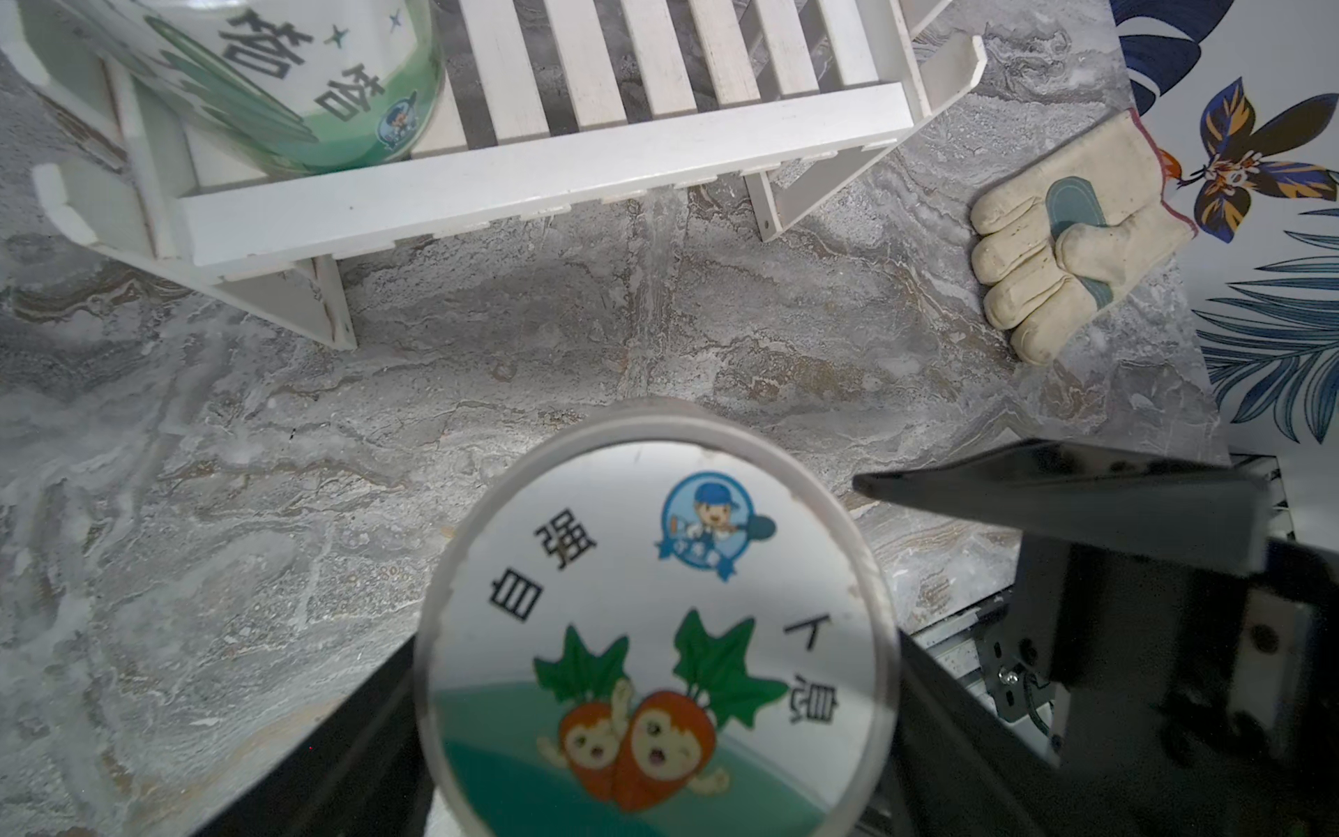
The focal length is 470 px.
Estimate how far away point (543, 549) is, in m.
0.08
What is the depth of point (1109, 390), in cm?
41.9
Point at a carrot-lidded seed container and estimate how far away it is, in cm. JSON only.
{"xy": [657, 646], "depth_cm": 7.8}
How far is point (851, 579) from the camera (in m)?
0.08
